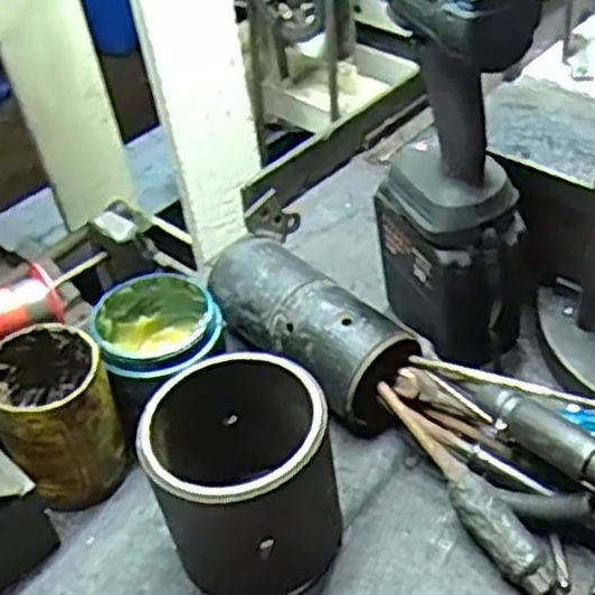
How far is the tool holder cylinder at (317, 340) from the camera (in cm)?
67.1
